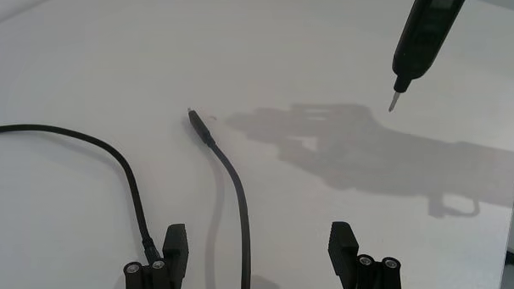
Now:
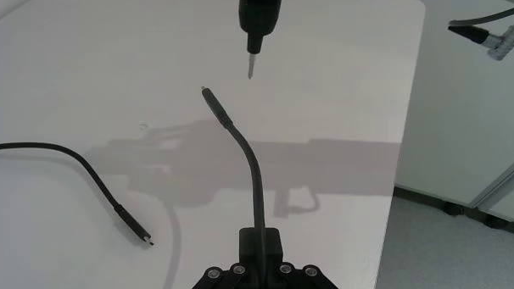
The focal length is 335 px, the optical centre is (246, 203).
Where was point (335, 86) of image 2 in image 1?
[435, 97]
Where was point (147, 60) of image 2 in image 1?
[222, 44]
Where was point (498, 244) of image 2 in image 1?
out of view
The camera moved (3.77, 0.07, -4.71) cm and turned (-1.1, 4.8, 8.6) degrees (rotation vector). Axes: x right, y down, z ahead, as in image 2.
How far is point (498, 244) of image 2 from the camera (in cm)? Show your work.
In image 1: out of view, so can't triangulate
Depth by eye ~ 99.6 cm
